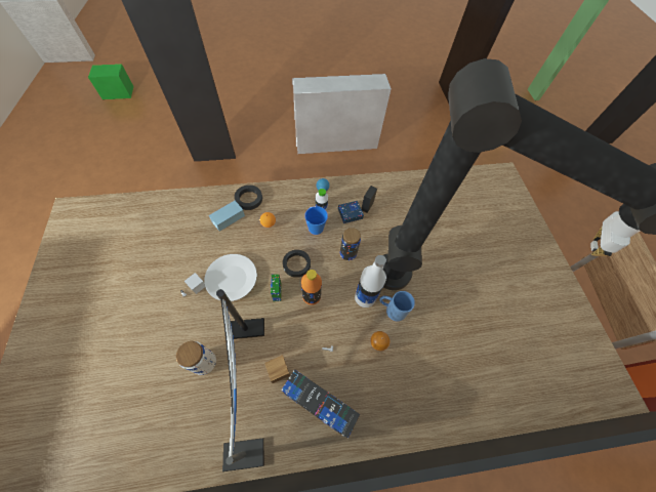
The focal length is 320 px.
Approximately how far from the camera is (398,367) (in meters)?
1.043

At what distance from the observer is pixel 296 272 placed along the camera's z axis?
1.166 metres

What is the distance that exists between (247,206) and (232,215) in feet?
0.261

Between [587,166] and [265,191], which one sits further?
[265,191]

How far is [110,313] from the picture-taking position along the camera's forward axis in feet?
3.577

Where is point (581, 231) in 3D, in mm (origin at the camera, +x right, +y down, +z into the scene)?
(1821, -107, 2311)

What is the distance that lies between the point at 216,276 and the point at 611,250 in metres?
1.178

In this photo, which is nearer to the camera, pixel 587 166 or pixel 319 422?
pixel 587 166

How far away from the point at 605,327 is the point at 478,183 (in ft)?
4.565

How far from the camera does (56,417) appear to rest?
93.7 centimetres

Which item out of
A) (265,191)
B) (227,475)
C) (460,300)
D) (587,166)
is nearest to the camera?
(587,166)

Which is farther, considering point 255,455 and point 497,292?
point 497,292

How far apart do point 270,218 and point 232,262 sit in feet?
0.715

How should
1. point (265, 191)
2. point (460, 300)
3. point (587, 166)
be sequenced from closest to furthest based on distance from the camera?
point (587, 166), point (460, 300), point (265, 191)

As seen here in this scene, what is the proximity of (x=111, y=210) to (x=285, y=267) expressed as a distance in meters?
0.754

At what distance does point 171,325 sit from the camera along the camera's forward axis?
107.9 cm

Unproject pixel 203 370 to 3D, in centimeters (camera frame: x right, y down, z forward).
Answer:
(-37.1, 37.1, 95.9)

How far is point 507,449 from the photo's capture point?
2.400ft

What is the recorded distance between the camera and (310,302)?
111.4 cm

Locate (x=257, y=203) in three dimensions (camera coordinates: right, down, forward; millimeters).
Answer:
(-286, -173, 1310)

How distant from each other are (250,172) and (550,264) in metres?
1.987

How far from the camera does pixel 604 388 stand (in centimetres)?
103.7

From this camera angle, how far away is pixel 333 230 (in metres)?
1.288
